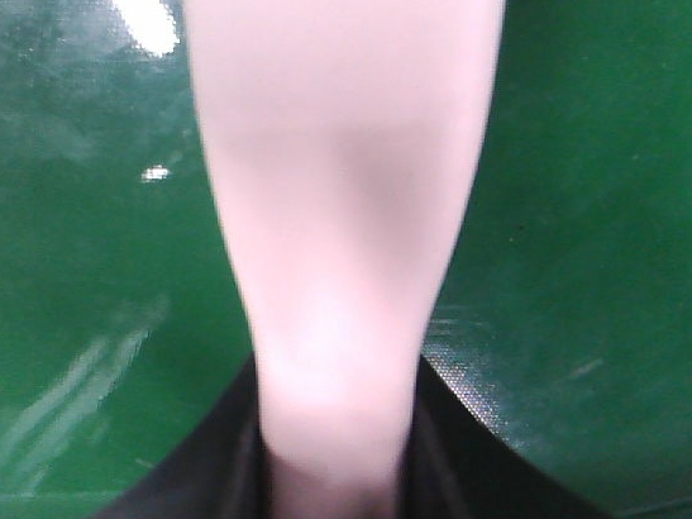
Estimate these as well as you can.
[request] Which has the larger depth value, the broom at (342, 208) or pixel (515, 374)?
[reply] Pixel (515, 374).
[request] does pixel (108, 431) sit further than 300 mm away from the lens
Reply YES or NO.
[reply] NO.
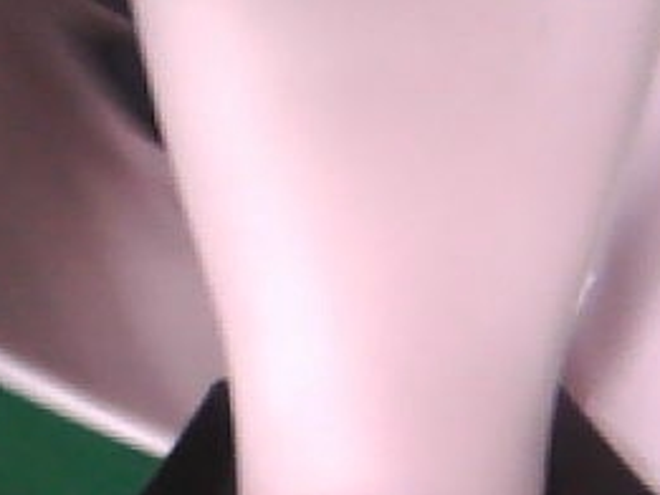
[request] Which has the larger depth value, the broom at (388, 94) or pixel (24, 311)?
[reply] Pixel (24, 311).
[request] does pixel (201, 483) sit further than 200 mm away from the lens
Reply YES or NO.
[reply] NO.
